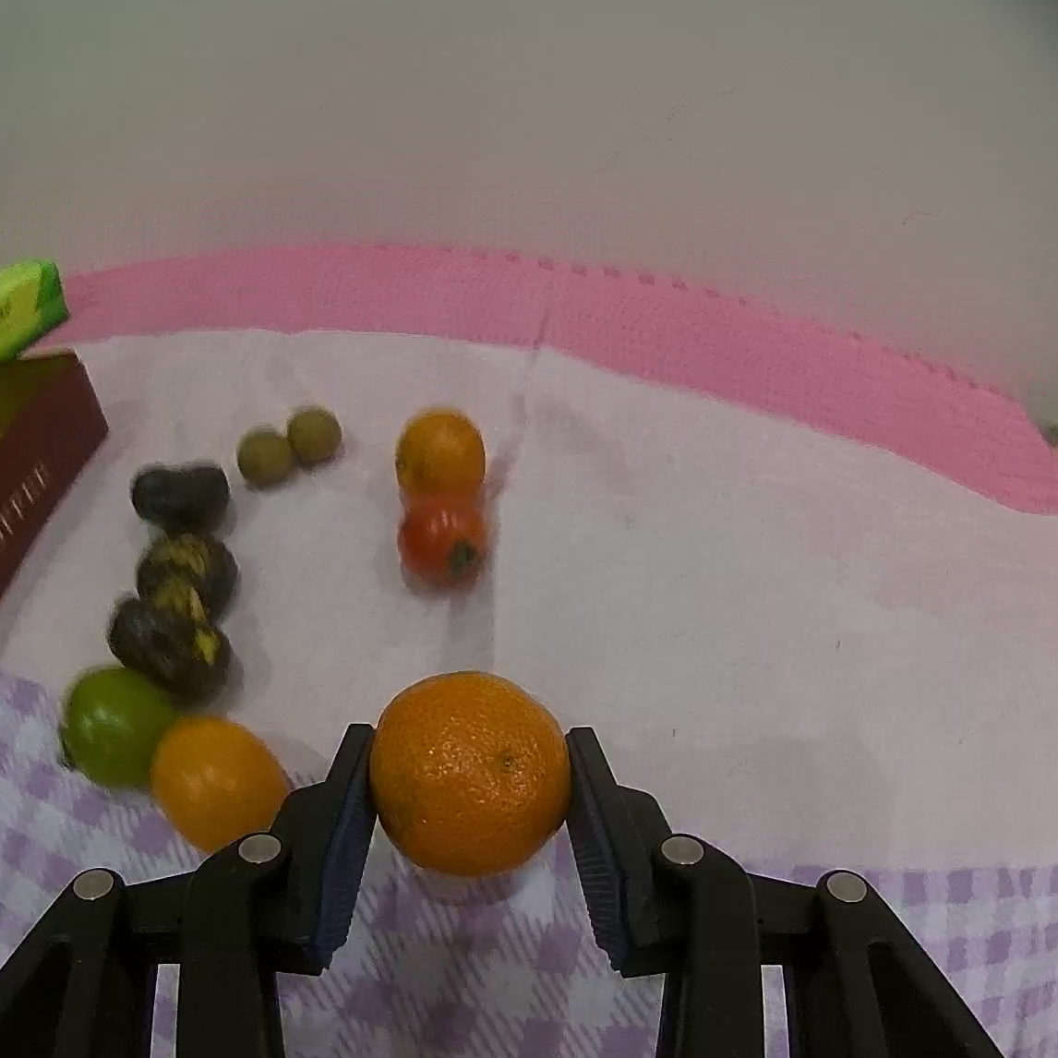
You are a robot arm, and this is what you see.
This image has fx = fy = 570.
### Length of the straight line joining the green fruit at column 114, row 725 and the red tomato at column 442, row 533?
0.115m

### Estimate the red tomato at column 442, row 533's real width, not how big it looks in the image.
0.029m

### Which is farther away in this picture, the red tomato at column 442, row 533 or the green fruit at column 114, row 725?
The red tomato

